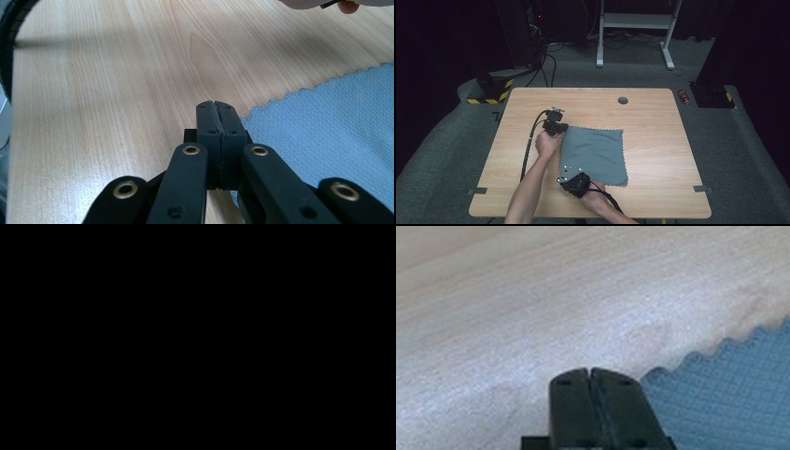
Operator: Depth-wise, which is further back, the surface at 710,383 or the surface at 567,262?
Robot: the surface at 567,262
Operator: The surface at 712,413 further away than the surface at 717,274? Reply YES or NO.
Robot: NO
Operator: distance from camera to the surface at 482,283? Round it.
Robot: around 15 centimetres
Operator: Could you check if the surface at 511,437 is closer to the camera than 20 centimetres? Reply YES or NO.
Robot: YES
